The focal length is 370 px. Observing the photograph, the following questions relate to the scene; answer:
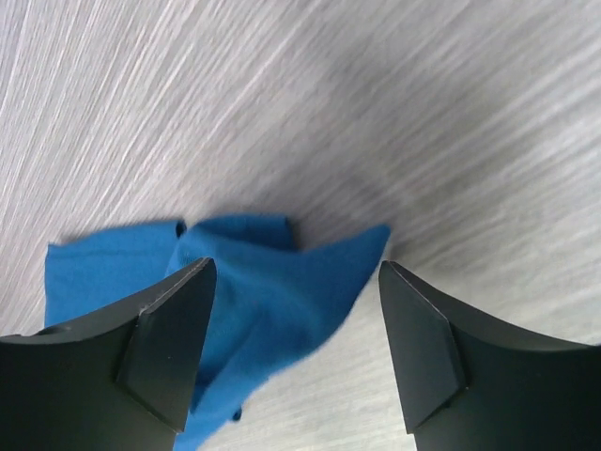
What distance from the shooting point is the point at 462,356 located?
0.245 ft

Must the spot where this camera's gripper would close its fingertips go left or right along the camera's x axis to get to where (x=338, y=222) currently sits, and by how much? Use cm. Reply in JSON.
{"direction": "right", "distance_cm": 1.9}

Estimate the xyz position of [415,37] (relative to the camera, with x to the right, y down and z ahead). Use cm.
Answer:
(3.8, -6.3, 12.2)

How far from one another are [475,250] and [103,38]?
0.660 feet

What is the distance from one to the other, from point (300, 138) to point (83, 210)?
174 mm

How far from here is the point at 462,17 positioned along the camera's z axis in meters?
0.114

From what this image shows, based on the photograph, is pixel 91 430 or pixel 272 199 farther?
pixel 272 199

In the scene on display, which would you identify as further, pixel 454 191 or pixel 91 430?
pixel 454 191

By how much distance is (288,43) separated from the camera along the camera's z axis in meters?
0.142

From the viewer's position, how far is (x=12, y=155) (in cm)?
26.1

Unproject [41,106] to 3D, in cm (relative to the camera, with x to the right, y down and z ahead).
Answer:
(-16.2, -7.4, 22.6)

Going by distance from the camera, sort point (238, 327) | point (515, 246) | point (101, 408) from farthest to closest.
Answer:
1. point (238, 327)
2. point (515, 246)
3. point (101, 408)

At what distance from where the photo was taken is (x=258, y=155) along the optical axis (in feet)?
0.545

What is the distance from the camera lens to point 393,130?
0.444 ft

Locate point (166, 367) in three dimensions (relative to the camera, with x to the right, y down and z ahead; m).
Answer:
(-0.036, 0.038, 0.098)

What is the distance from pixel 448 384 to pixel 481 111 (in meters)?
0.087

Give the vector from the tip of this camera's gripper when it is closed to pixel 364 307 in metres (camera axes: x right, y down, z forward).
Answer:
(0.032, 0.020, 0.019)

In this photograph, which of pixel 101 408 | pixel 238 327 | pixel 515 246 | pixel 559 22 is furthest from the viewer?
pixel 238 327

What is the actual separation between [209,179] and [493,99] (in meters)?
0.128

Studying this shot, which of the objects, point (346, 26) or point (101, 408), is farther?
point (346, 26)

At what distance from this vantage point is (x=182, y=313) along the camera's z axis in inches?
4.37

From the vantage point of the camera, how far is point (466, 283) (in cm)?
14.3

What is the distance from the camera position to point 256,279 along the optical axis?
151mm

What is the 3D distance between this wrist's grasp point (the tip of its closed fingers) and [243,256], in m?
0.022

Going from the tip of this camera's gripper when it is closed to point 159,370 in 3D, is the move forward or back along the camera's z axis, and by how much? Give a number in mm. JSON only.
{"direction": "back", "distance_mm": 56}

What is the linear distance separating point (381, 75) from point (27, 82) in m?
0.222

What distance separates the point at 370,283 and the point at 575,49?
0.352 ft
